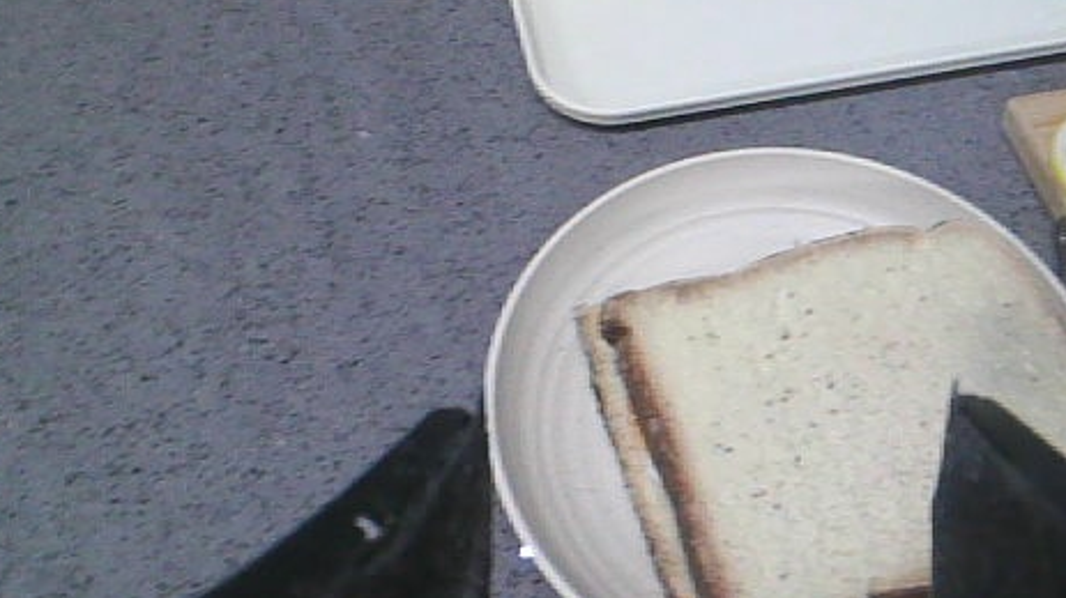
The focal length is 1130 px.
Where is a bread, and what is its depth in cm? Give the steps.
Position in the image: (781, 387)
Endpoints: (798, 250), (921, 594)
Size in pixels = √((921 - 798)² + (594 - 250)²) = 365 px
Actual size ≈ 10.5 cm
Distance from the camera = focal length · actual size / size in pixels = 1130 · 10.5 / 365 = 32.5 cm
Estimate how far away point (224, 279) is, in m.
0.403
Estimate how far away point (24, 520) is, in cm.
34.5
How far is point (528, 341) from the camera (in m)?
0.373
